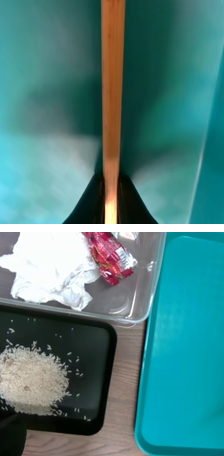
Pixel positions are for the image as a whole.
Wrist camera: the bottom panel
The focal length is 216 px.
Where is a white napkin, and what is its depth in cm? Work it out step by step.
Location: (49, 271)
Edge pixels: (10, 271), (98, 271)
Apparent size = 98 − 10 = 88 px
Actual size ≈ 13.6 cm
Depth = focal length × actual size / apparent size = 216 × 13.6 / 88 = 33.4 cm
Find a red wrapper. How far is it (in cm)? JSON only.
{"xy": [109, 255], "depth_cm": 33.7}
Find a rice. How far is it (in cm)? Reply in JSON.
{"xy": [25, 377], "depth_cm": 36.6}
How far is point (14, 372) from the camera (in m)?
0.363
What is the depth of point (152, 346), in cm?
38.8
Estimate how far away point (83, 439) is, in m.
0.392
